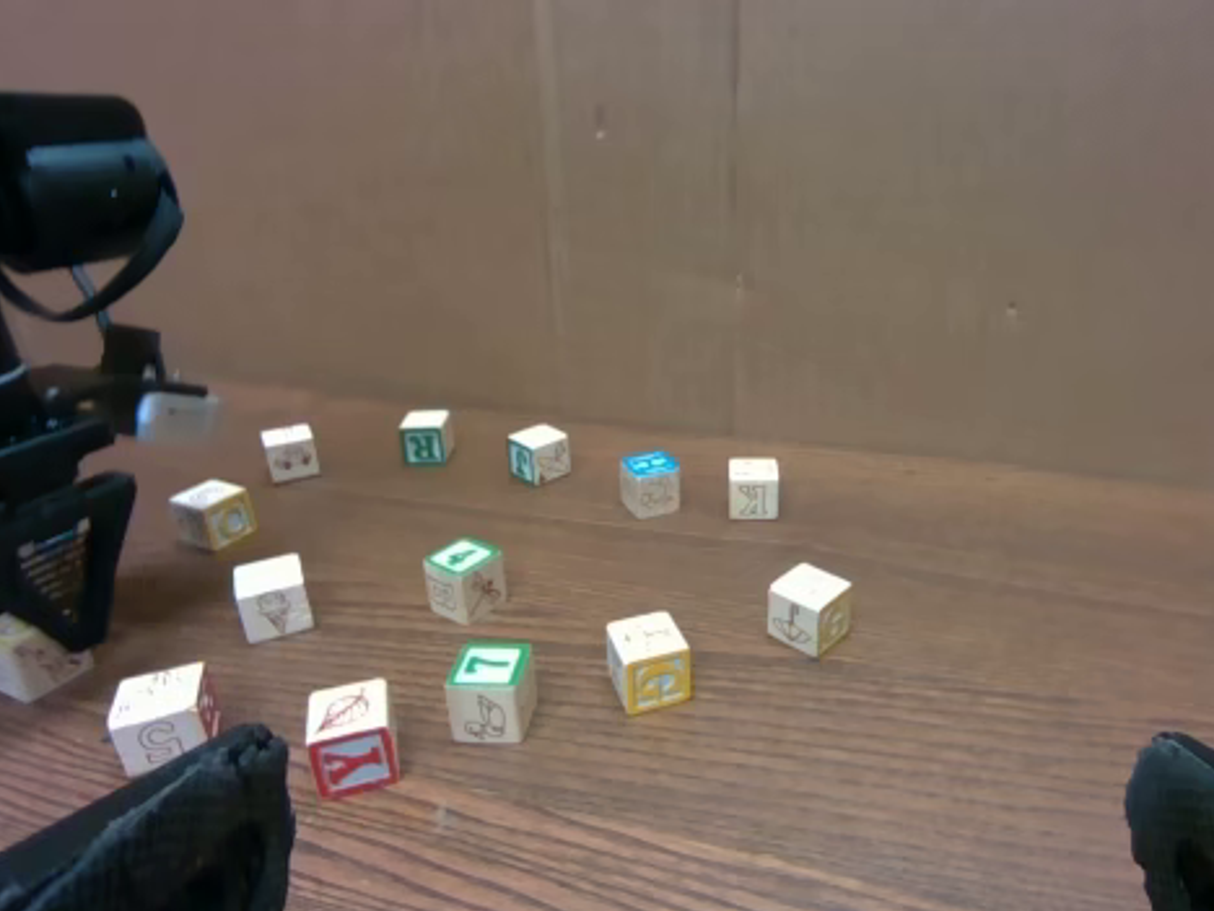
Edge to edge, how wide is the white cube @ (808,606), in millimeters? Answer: Somewhere near 39 mm.
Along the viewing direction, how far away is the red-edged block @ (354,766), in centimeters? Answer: 32.2 cm, roughly.
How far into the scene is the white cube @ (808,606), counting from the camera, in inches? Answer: That's 15.6 in.
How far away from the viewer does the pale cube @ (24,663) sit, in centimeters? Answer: Around 36.7 cm.
